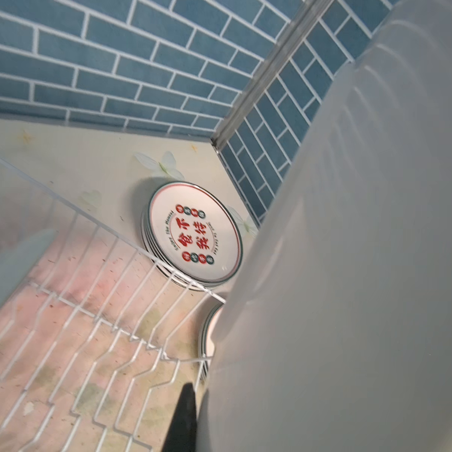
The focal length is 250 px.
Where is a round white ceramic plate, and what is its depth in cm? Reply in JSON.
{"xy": [193, 229], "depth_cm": 47.5}
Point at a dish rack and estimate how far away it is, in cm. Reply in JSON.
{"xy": [71, 375], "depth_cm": 30.7}
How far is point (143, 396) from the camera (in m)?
0.339
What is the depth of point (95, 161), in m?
0.473
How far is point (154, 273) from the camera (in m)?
0.433
